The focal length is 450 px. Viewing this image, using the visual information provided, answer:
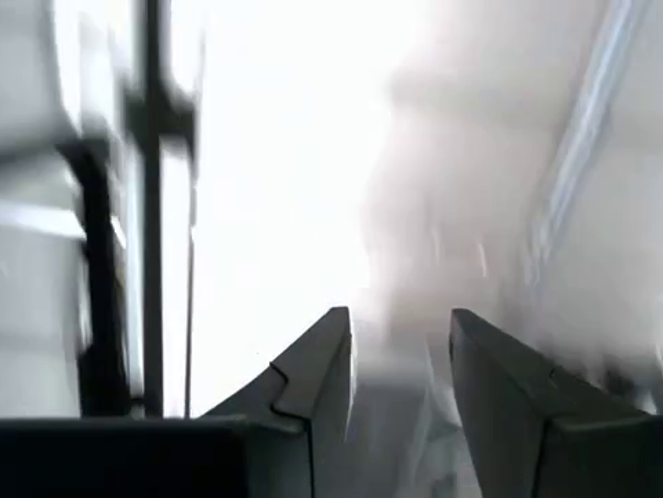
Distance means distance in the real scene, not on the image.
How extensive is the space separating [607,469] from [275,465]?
3.4 centimetres

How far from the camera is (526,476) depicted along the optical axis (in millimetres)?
62

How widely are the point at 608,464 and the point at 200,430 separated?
40 millimetres

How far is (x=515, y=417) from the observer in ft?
0.211

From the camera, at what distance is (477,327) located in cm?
8.7

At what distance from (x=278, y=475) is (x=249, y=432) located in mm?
11

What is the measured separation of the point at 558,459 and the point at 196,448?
44mm

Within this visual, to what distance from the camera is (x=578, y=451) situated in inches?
1.96

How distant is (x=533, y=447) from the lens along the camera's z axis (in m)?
0.060

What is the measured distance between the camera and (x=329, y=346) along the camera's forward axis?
0.080m

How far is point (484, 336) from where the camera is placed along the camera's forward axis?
0.082m

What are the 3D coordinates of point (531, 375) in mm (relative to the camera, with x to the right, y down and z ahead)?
(30, 19, 67)

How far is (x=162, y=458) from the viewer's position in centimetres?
3.5

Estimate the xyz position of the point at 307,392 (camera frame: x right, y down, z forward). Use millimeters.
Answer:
(-3, 21, 65)

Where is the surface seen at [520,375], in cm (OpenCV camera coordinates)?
(2.9, 1.9, 6.7)

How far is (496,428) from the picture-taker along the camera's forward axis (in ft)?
0.236
